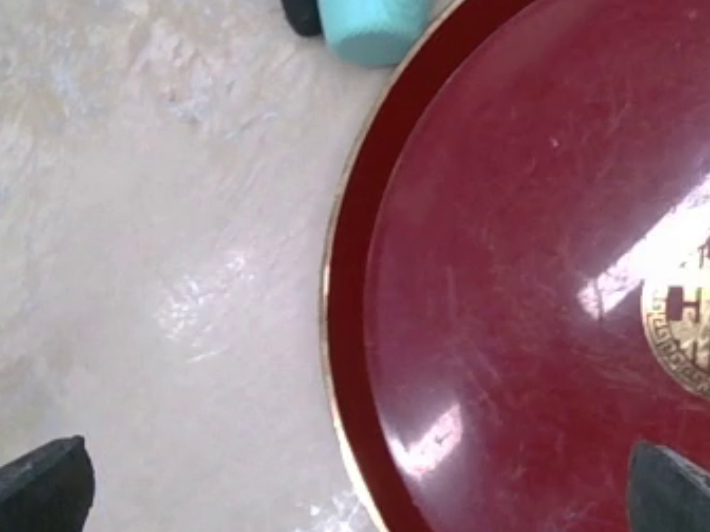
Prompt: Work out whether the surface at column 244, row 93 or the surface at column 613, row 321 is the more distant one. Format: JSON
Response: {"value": "surface at column 244, row 93"}

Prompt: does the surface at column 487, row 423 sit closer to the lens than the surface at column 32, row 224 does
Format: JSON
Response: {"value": true}

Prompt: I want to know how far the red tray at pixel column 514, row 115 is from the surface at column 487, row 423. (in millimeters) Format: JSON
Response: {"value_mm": 117}

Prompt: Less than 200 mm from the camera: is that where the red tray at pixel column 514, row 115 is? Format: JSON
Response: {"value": false}

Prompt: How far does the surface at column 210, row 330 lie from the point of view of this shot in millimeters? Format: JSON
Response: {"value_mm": 373}

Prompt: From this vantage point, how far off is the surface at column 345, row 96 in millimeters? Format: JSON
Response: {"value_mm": 371}

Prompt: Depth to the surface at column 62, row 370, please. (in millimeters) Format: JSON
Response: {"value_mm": 389}

